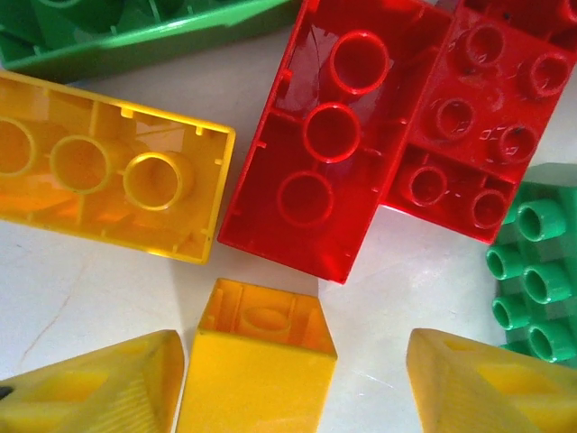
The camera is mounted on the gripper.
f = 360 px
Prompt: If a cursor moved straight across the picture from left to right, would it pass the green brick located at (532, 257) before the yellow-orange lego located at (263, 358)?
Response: no

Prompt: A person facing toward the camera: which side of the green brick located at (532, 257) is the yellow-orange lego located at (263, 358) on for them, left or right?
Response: right

